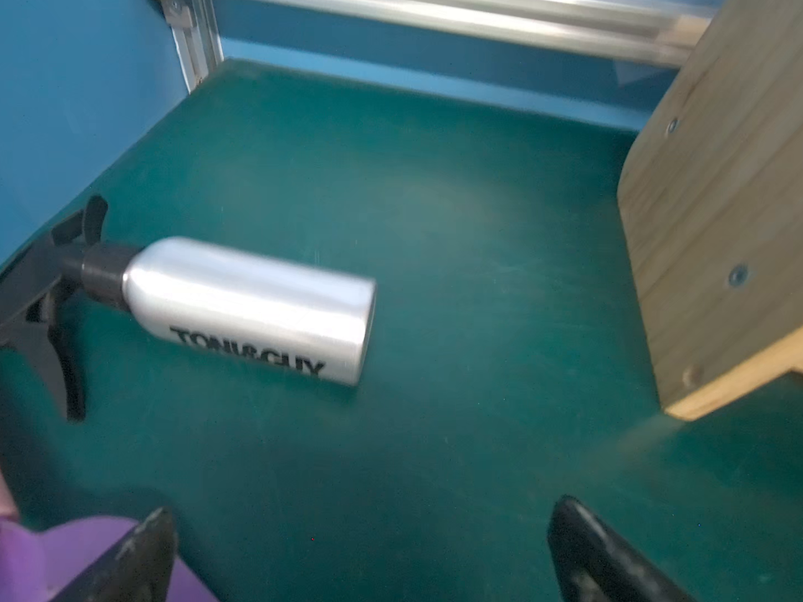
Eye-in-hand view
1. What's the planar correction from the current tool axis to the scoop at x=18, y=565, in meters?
0.106 meters left, 0.032 meters down
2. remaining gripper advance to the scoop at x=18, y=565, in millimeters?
about 10 millimeters
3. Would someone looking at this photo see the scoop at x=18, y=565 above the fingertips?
no
